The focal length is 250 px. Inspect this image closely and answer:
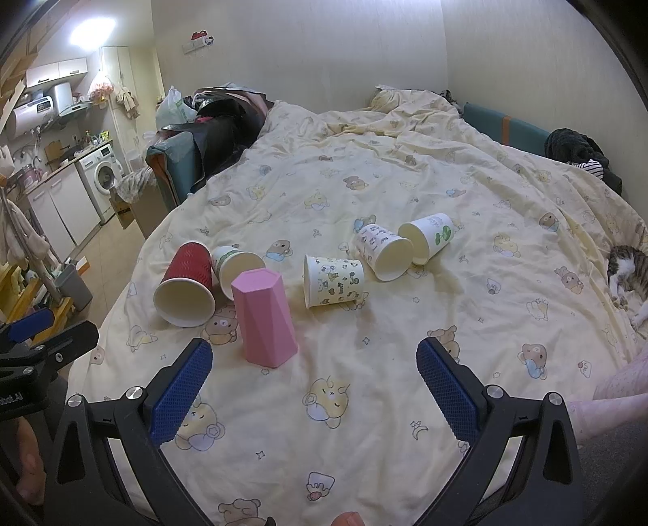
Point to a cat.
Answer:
[625,273]

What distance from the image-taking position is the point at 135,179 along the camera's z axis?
727 mm

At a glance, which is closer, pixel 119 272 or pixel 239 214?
pixel 239 214

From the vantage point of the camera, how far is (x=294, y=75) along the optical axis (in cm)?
128.2

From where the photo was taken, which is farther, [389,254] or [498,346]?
[389,254]

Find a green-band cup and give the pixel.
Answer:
(233,266)

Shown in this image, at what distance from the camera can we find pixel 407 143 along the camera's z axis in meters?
0.83

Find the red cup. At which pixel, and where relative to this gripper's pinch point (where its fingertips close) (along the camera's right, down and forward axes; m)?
[186, 285], offset (-0.159, -0.016, 0.153)

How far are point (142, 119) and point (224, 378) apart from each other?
3586 millimetres

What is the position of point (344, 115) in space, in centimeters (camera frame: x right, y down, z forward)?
(16.9, -86.2, 119.9)

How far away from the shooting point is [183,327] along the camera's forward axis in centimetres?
31.2

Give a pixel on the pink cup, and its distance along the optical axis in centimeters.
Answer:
[265, 317], 23.7 centimeters

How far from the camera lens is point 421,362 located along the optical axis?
0.10 meters

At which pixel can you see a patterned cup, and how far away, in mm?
[333,281], 297 mm

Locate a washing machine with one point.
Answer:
(101,179)

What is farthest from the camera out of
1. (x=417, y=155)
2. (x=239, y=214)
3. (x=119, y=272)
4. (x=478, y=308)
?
(x=119, y=272)

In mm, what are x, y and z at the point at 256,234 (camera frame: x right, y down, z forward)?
(-110, -67, 468)

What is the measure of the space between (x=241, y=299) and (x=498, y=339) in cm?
30.6

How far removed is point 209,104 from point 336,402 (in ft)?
4.48

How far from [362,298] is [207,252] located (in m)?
0.25

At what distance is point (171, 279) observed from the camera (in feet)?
0.88

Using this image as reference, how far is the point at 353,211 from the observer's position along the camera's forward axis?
0.49 metres

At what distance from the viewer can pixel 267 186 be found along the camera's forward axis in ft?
2.00
